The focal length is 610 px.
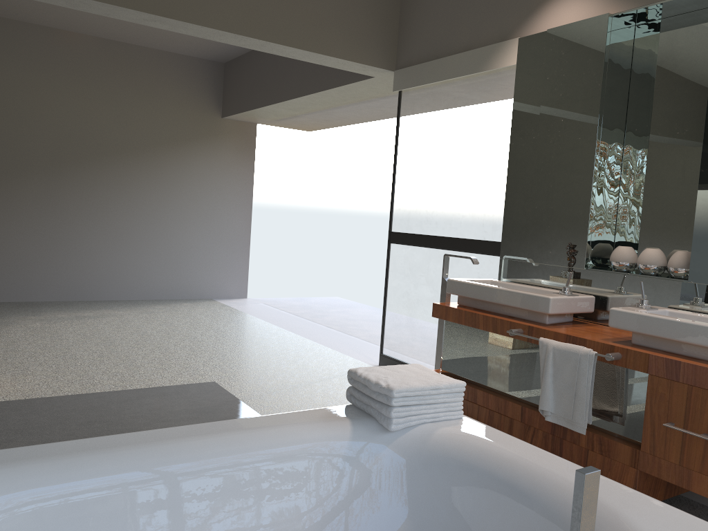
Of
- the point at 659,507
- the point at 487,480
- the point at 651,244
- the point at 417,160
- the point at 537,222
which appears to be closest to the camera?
the point at 659,507

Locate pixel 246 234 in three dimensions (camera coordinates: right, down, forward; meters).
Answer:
(-1.42, -0.33, 8.11)

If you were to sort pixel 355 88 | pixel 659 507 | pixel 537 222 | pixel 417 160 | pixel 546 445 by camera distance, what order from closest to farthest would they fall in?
1. pixel 659 507
2. pixel 546 445
3. pixel 537 222
4. pixel 355 88
5. pixel 417 160

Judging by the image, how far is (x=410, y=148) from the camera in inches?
295

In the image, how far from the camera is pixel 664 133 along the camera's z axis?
124 inches

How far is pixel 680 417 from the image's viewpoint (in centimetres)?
236

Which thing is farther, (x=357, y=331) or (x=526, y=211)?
(x=357, y=331)

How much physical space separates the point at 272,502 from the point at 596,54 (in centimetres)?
274

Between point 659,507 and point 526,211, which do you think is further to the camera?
point 526,211

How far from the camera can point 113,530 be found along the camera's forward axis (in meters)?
1.56

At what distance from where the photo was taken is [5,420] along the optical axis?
10.4ft

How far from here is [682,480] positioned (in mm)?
2349

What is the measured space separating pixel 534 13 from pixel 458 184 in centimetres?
323

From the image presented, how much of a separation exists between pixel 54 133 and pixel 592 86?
5.79 metres

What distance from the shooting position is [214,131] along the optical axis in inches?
305

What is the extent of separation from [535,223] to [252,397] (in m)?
2.02

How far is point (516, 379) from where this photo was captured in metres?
3.11

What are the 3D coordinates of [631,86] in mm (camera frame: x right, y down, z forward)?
(1494, -929, 3300)

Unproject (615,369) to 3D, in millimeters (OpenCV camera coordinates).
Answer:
(1130, 476, 2648)

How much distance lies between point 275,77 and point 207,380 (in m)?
3.60

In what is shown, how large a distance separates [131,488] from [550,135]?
9.25 ft

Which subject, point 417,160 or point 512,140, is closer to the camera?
point 512,140

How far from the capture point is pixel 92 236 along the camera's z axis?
7.08 m
